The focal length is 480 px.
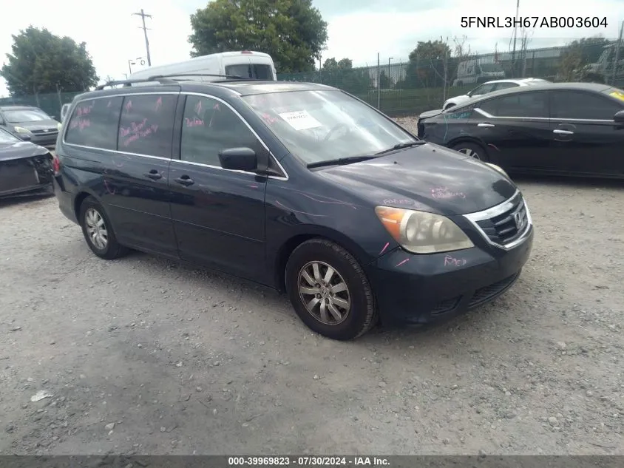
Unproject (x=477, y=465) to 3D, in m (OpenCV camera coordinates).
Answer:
(0.79, 1.10, 2.27)

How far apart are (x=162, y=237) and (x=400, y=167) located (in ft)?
7.38

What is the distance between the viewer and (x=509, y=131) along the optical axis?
280 inches

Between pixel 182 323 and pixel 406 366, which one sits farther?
pixel 182 323

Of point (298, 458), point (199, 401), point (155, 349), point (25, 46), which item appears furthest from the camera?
point (25, 46)

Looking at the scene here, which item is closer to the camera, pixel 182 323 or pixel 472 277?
pixel 472 277

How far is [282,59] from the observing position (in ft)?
111

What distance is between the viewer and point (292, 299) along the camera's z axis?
351 centimetres

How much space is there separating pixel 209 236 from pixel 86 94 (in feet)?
8.51

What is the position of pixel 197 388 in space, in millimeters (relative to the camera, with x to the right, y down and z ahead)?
(-714, 959, 2965)

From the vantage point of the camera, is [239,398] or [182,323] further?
[182,323]

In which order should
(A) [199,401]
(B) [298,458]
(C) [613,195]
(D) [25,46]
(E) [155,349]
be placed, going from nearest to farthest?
(B) [298,458] → (A) [199,401] → (E) [155,349] → (C) [613,195] → (D) [25,46]

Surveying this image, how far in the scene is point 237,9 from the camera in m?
34.6

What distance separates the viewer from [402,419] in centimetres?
260

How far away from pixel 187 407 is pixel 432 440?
1393 millimetres

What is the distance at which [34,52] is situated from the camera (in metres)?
38.3

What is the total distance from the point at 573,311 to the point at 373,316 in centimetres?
158

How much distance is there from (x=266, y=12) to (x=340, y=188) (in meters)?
35.8

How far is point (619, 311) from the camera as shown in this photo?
11.4 ft

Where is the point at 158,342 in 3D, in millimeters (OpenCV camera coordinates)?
(-1133, 803, 3528)

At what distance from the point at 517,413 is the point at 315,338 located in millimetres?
1406

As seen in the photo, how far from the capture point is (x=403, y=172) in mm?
3431

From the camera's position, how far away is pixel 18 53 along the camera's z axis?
38.4 meters
